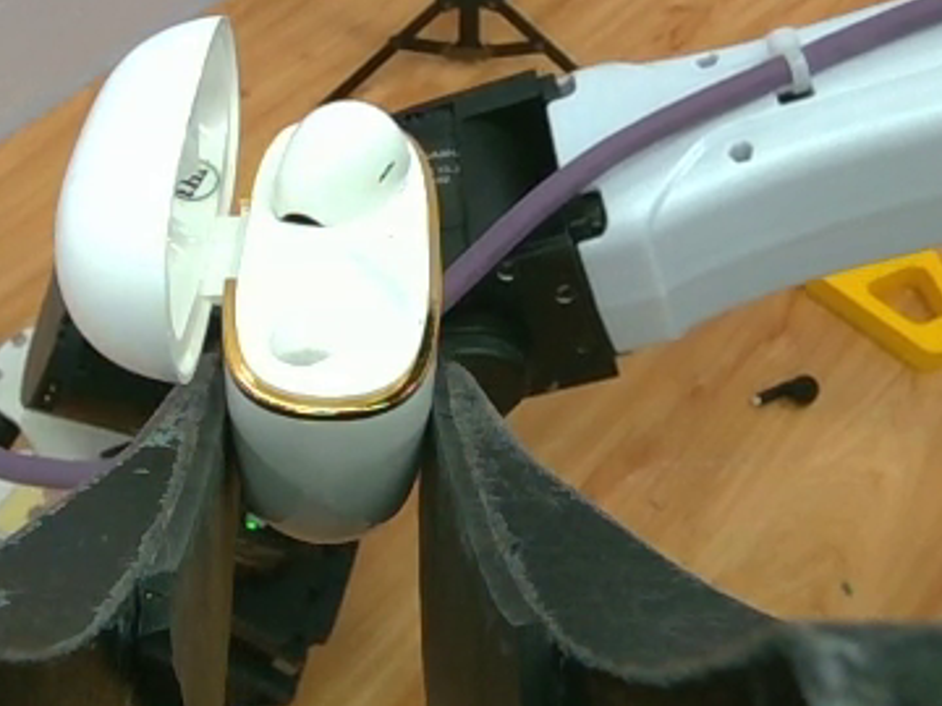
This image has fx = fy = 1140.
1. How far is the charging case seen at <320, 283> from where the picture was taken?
0.119 metres
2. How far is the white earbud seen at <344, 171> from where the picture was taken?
0.129 metres
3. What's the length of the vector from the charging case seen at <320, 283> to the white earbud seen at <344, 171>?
0.016 metres
